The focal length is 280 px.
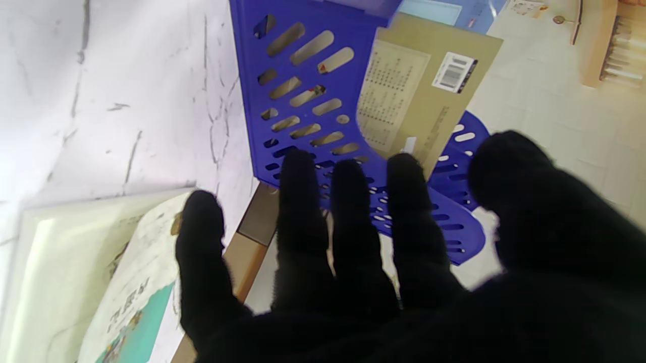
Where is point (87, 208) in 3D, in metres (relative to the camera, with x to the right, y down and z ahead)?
(-0.152, 0.018, 0.181)

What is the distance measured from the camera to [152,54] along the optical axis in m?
0.190

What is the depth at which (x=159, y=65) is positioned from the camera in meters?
0.198

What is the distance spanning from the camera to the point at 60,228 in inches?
6.62

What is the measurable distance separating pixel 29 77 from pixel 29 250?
0.097 m

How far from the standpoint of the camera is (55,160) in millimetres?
155

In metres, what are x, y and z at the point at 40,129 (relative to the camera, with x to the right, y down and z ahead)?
(-0.144, -0.028, 0.141)

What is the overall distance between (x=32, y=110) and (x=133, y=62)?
0.217 feet

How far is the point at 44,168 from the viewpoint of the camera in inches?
5.94

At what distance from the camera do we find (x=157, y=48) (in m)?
0.192

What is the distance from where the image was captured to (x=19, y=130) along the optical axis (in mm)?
133

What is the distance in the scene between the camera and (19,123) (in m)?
0.131

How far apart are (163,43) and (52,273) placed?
0.554 ft
